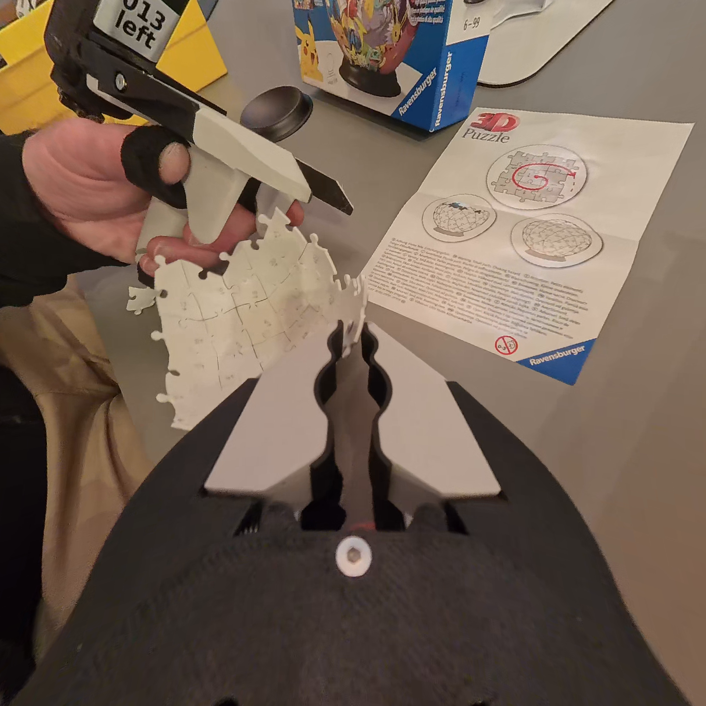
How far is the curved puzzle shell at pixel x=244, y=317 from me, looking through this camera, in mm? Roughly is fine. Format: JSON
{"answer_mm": 177}
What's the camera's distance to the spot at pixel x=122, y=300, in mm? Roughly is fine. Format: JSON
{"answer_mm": 279}
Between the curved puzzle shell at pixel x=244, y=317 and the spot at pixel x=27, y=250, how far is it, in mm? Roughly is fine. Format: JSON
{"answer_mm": 163}
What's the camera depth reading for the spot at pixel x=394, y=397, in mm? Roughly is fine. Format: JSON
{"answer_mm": 88}
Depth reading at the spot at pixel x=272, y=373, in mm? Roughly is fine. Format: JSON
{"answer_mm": 97}
